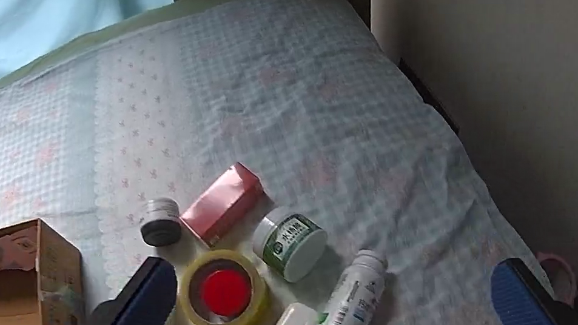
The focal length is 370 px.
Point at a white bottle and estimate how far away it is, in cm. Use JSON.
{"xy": [353, 301], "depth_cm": 35.2}
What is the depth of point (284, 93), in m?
0.576
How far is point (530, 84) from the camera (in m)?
0.512
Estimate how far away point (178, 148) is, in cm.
52.1
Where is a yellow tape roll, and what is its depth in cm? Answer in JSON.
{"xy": [225, 298], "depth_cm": 36.8}
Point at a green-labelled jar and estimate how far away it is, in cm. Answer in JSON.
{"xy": [290, 243], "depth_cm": 37.3}
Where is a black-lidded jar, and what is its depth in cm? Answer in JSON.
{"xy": [160, 222], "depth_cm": 40.7}
